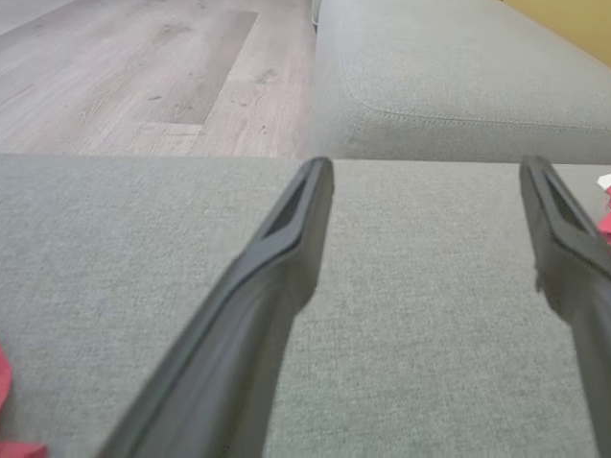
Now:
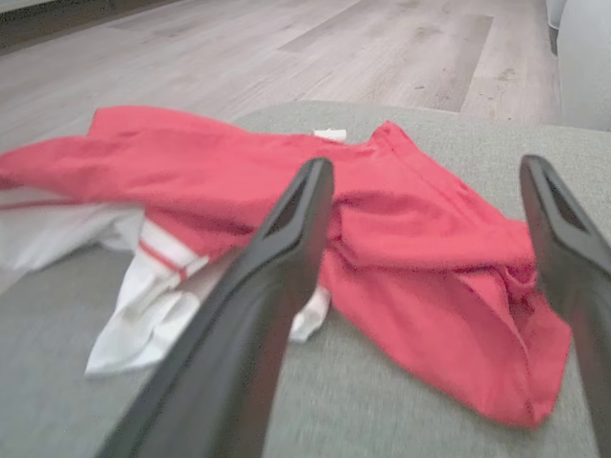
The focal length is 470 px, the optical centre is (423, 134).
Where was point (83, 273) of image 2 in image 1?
out of view
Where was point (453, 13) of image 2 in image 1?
[210, 9]
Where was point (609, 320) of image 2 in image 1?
on the gripper
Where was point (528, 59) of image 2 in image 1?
[292, 58]
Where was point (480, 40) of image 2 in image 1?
[238, 39]
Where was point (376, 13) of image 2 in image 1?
[110, 9]
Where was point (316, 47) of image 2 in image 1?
[14, 53]
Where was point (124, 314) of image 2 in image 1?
out of view
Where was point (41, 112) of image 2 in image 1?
out of view
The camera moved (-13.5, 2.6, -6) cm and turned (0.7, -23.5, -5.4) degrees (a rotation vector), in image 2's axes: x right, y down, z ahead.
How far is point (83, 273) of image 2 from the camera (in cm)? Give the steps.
In image 1: out of view, so can't triangulate
Estimated depth ≈ 24.8 cm
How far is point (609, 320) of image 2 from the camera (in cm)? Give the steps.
In image 1: it moves with the camera, so can't triangulate
Estimated depth ≈ 6.8 cm
